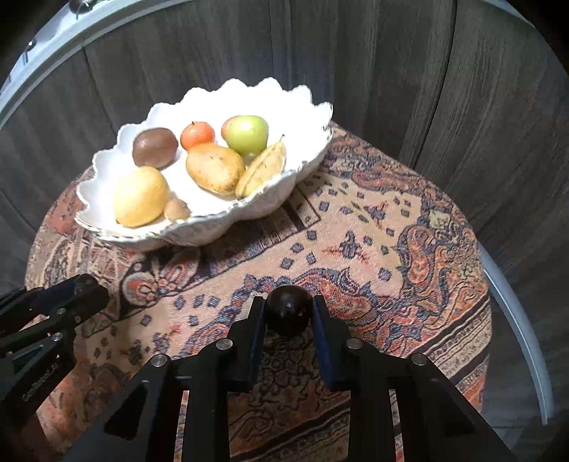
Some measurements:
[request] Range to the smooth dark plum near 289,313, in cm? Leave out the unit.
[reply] 10.5
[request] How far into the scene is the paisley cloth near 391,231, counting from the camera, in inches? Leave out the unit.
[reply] 7.1
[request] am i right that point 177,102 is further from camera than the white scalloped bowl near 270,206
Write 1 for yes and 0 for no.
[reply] 1
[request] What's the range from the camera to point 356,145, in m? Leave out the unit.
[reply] 0.258
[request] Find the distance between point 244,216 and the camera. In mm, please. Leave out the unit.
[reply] 148
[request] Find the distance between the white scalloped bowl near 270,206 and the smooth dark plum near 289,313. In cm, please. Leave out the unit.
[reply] 7.8
